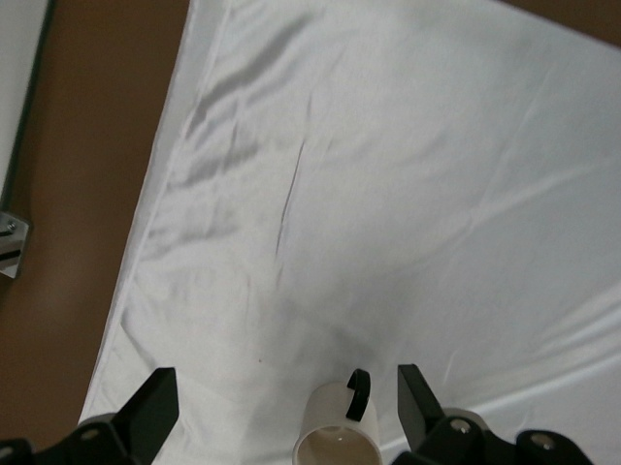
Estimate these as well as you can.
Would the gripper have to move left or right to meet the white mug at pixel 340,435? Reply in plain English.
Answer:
In the photo, the white mug at pixel 340,435 is found to the right of the gripper.
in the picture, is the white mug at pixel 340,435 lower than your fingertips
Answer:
Yes.
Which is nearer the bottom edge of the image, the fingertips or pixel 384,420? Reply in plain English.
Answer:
Pixel 384,420 is closer to the bottom edge than the fingertips.
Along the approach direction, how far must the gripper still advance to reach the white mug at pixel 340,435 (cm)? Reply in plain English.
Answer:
The axial distance from the jaws to the white mug at pixel 340,435 is 26.6 cm.
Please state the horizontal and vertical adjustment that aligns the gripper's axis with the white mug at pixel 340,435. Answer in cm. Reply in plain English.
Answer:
The alignment correction needed for the white mug at pixel 340,435 in the end effector's frame is 4.6 cm to the right and 21.8 cm down.
